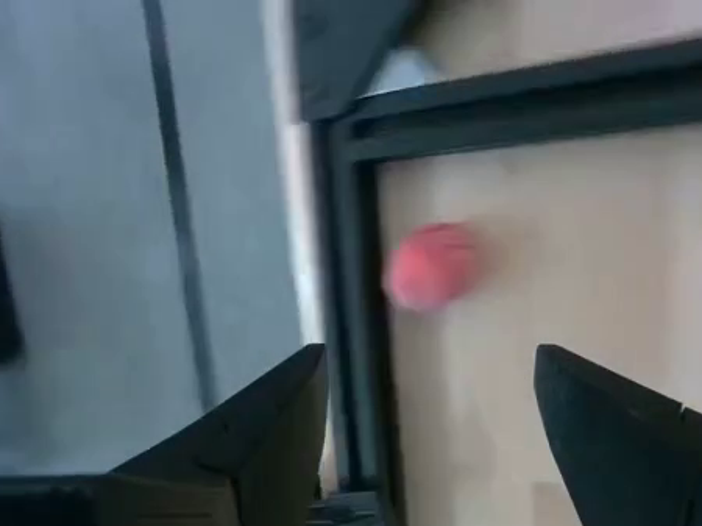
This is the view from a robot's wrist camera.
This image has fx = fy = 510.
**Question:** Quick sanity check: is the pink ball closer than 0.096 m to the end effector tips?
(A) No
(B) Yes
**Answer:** (B) Yes

